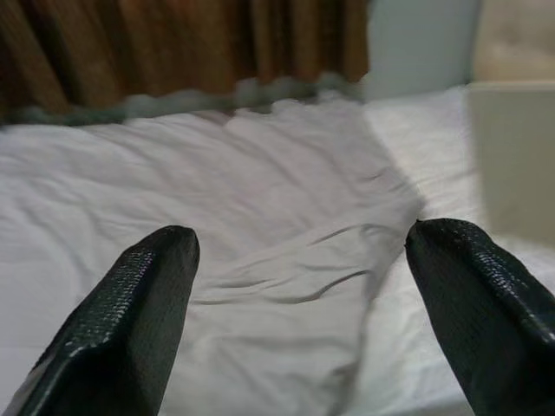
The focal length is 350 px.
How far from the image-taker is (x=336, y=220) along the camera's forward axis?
1.914 feet

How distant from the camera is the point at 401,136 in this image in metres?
0.935

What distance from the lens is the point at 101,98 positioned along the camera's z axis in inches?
41.02

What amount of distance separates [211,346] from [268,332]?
0.068 meters

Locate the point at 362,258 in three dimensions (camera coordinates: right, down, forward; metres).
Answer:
(0.113, 0.070, 0.492)

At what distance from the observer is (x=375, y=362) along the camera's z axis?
42.3 cm

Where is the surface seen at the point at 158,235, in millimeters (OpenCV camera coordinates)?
(-31, 7, 88)

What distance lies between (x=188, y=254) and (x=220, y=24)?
0.961 meters

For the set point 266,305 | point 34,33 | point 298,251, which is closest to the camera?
point 266,305

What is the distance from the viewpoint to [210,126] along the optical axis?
104.4cm

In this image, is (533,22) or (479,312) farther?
(533,22)

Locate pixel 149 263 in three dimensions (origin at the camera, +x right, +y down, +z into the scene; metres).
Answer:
(-0.028, 0.011, 0.073)

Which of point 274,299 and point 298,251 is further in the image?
point 298,251

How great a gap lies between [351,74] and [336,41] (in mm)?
114

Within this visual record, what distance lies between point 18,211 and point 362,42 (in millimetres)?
963

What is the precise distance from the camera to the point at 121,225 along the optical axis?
683 millimetres

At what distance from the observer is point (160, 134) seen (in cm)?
102.7

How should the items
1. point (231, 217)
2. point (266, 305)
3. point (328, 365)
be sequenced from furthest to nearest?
point (231, 217) > point (266, 305) > point (328, 365)

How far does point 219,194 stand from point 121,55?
62.0cm

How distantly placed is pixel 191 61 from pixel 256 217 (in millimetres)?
609

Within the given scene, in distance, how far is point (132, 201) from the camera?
753 mm

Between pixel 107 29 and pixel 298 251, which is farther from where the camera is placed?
pixel 107 29

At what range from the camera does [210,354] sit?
1.300 ft
